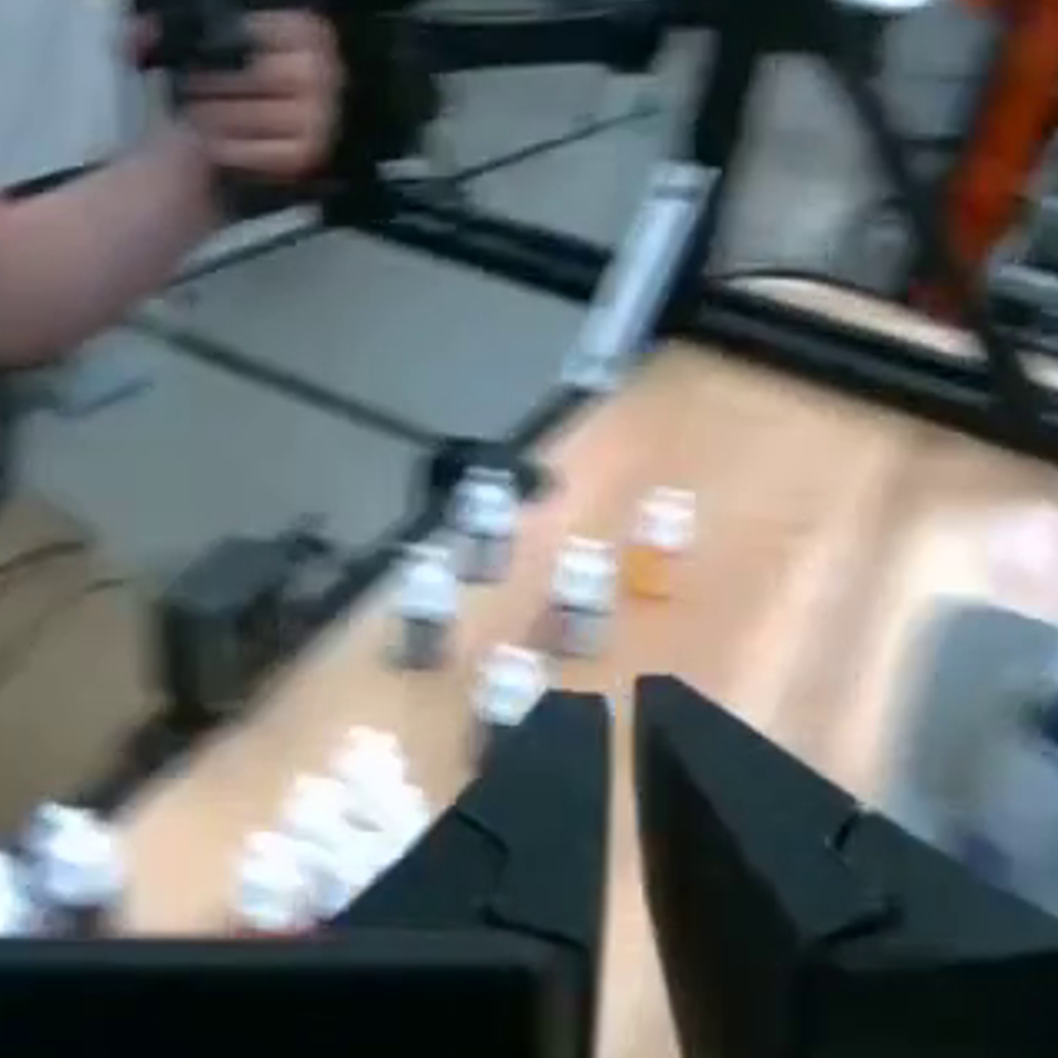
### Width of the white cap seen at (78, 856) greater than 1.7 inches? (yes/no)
no

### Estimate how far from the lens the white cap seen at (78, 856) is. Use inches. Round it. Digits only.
11

